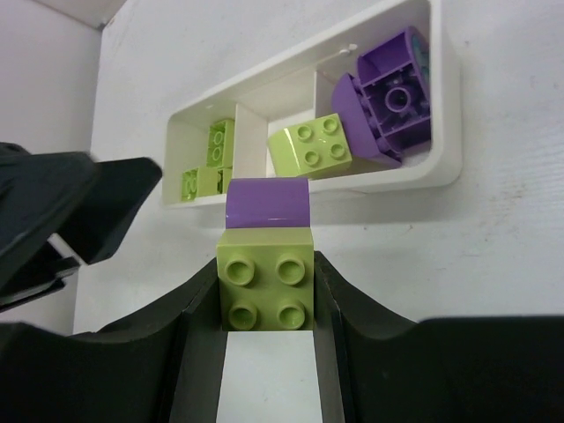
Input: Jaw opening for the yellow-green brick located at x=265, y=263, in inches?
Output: 1.2
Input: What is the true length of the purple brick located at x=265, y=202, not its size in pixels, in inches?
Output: 1.2
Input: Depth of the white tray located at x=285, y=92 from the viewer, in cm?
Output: 27.2
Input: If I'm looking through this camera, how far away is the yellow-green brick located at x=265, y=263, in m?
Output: 0.114
